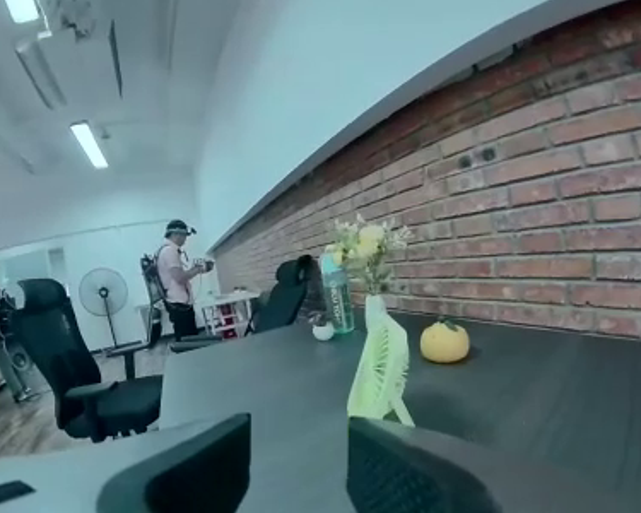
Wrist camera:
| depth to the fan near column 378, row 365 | 0.244 metres. |
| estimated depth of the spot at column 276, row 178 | 1.444 metres. |
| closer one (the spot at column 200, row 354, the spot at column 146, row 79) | The spot at column 200, row 354. |
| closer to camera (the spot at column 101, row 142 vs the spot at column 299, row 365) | The spot at column 299, row 365. |
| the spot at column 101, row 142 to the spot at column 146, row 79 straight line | 1.288 metres. |
